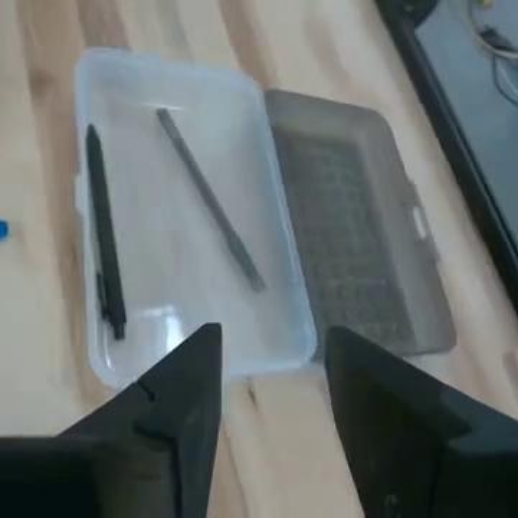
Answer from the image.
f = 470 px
- If a scanner read the photo column by column starting from the left, which would it reach first: the black pen seen at x=104, y=252 or the grey pencil seen at x=210, y=200?
- the black pen
- Of the grey pencil seen at x=210, y=200 or the black pen seen at x=104, y=252, which would a left-moving sweep hit last?
- the black pen
